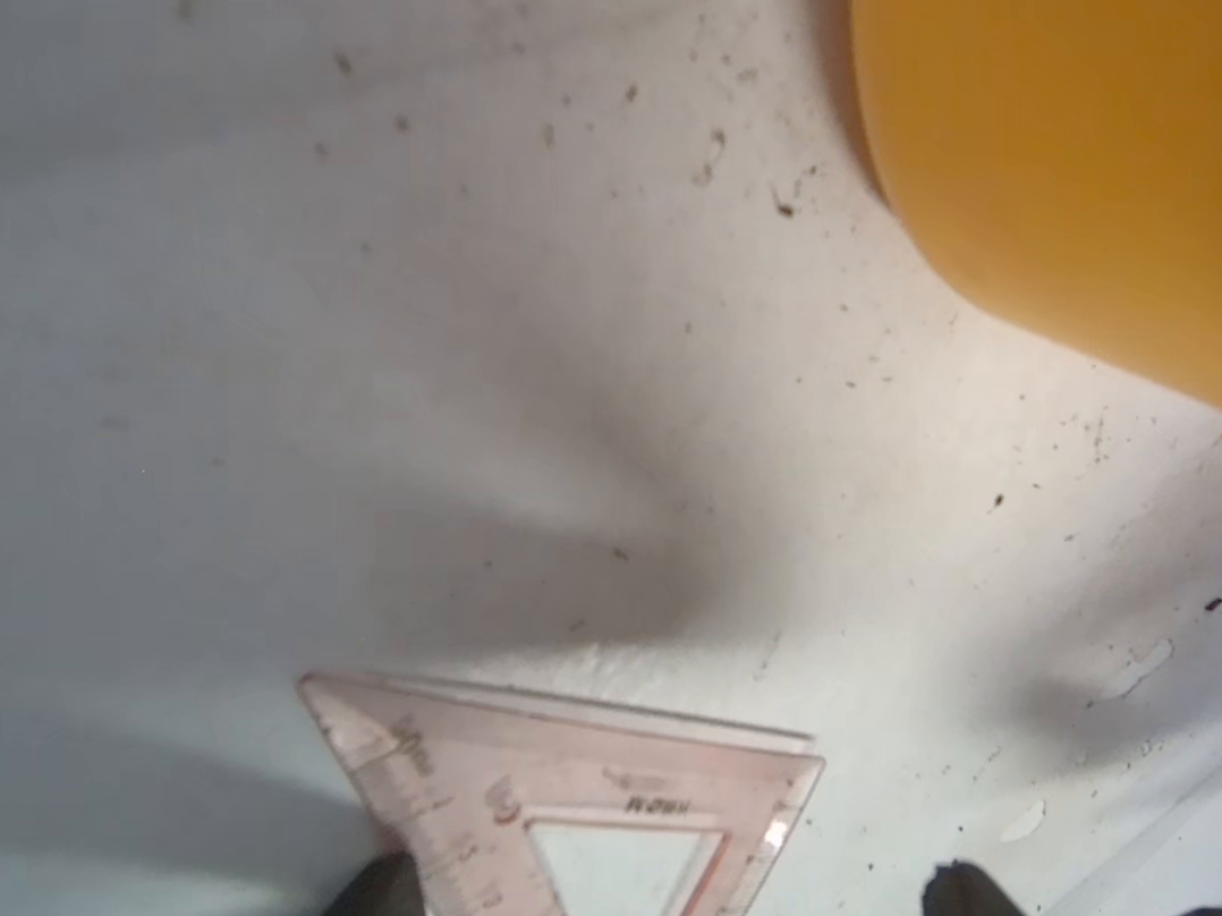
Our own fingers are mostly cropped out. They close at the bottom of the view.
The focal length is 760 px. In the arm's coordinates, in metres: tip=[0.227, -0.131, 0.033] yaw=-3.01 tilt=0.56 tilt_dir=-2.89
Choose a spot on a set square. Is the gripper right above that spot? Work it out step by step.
Set square: pixel (614, 763)
Spot straight below the gripper: (610, 796)
Offset right in the picture ~ 0.001 m
Offset up in the picture ~ 0.005 m
Picture right, in the arm's axes = (cos(yaw), sin(yaw)) = (cos(-3.01), sin(-3.01)) = (-0.991, -0.131)
Picture up, in the arm's axes = (-sin(yaw), cos(yaw)) = (0.131, -0.991)
Move = offset right * picture right + offset up * picture up = 0.001 * (-0.991, -0.131) + 0.005 * (0.131, -0.991) = (0.000, -0.005) m
Target = tip + move = (0.227, -0.131) + (0.000, -0.005) = (0.227, -0.136) m
Length of the move = sqrt(0.000**2 + (-0.005)**2) = 0.005 m
Lined up (within 0.02 m)? 0.005 < 0.02, so yes
